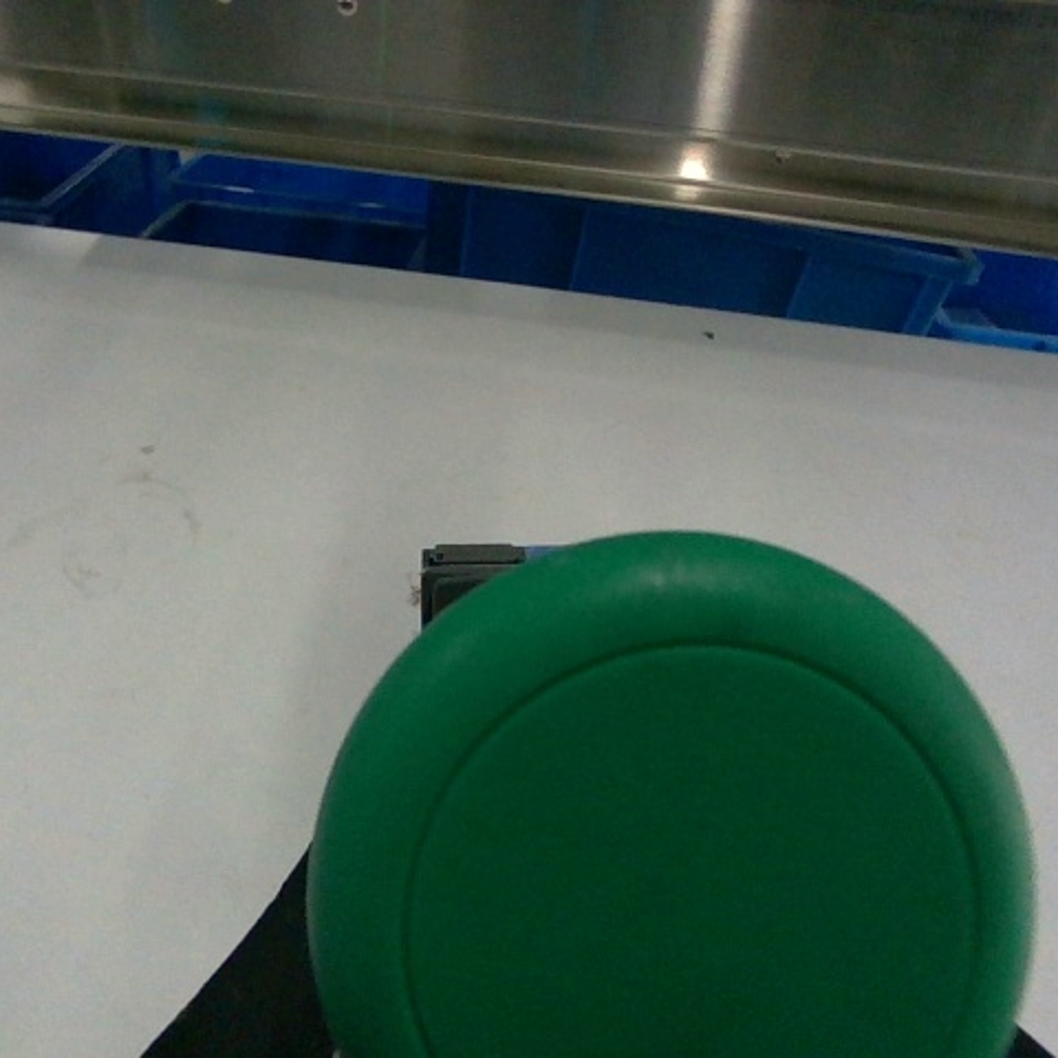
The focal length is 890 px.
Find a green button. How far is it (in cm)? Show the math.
Position in the image: (668, 805)
Edge pixels: (325, 794), (1021, 794)
Apparent size = 1021 - 325 = 696 px
Physical size ≈ 5.7 cm
Distance from the camera = focal length * physical size / apparent size = 890 * 5.7 / 696 = 7.3 cm
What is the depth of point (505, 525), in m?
0.400
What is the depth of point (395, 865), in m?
0.069
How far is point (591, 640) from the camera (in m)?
0.067
